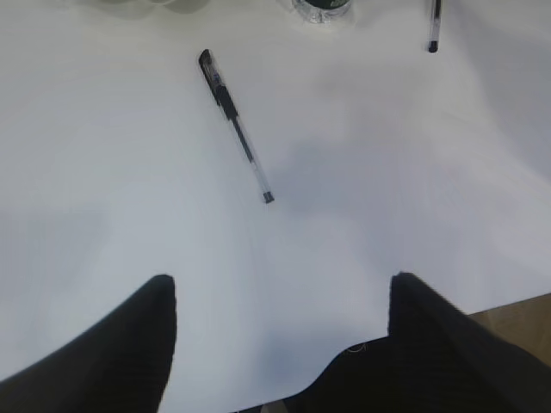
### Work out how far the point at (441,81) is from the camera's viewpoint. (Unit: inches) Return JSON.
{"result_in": 17}

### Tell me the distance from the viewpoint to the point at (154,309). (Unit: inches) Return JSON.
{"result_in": 4}

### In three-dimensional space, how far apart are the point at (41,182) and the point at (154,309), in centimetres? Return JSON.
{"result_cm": 30}

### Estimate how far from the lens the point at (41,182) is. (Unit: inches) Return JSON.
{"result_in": 14}

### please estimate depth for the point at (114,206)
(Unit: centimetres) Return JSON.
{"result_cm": 35}

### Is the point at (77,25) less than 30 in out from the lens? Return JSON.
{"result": true}

